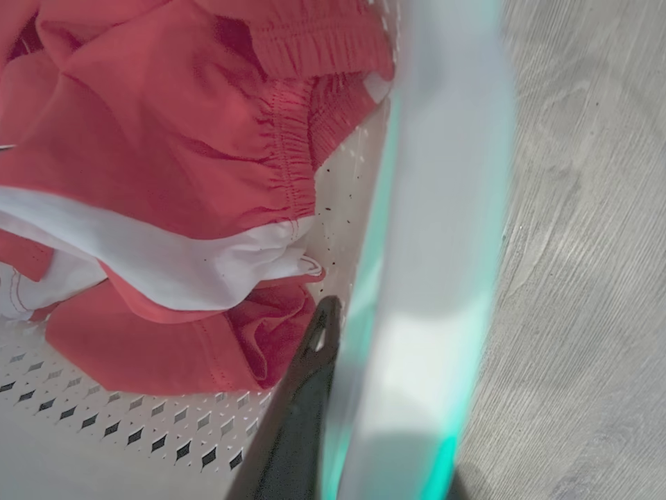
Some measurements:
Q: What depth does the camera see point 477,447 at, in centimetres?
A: 30.6 cm
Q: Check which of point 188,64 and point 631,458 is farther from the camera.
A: Point 631,458
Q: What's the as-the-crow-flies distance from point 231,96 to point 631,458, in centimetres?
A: 41.5 cm
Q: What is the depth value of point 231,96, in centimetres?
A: 13.9 cm
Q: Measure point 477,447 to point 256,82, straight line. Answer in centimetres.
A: 34.0 cm
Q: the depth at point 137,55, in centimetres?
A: 13.6 cm
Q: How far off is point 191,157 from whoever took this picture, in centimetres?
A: 14.6 cm
